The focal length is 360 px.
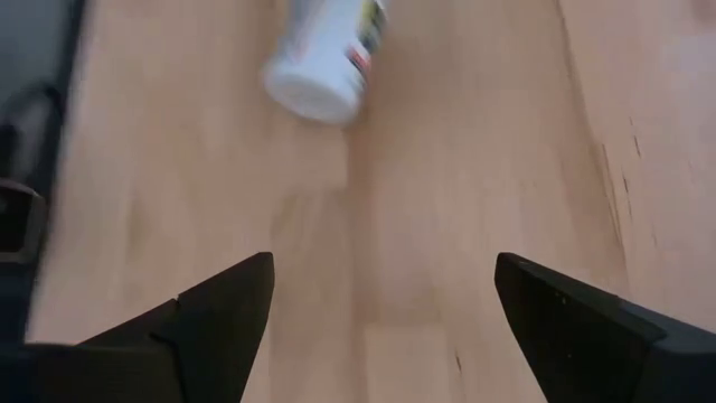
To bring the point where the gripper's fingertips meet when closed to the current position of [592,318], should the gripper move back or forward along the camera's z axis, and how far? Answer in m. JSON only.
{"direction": "back", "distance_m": 0.040}

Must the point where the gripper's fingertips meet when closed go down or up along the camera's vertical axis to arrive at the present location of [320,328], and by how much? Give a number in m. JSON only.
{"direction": "down", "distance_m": 0.047}

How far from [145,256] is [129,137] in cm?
8.4

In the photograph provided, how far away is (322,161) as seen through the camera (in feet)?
0.707

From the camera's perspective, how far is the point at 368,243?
19.9cm

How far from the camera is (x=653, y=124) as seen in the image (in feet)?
0.644

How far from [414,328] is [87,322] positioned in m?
0.186

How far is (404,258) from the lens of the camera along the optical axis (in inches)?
7.65

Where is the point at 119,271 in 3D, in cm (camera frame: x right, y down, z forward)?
(-14.1, 4.0, 21.3)

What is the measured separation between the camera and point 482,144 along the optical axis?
206mm

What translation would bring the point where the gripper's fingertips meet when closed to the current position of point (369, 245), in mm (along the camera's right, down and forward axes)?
(-3, 4, 89)

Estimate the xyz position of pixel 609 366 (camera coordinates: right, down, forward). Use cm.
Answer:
(4.6, 3.0, 6.6)

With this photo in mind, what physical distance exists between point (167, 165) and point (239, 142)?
4.9 centimetres

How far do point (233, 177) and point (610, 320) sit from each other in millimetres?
200

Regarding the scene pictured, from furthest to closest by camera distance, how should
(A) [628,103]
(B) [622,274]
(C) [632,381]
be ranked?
1. (A) [628,103]
2. (B) [622,274]
3. (C) [632,381]

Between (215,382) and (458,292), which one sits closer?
(215,382)

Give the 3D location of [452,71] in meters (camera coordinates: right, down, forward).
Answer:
(0.059, -0.081, 0.220)

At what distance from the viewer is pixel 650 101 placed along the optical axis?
0.656 ft

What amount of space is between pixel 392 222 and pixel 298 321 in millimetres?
73

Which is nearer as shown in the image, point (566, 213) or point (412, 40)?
point (566, 213)

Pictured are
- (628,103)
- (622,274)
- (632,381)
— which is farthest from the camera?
(628,103)

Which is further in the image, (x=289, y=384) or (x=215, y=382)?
(x=289, y=384)

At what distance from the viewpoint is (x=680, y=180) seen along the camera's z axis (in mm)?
187

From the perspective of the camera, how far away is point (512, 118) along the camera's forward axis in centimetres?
20.7

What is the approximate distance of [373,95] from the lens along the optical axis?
22.3cm

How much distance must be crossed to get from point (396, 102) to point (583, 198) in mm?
116

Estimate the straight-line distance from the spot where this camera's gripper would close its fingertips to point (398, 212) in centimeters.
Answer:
9.4
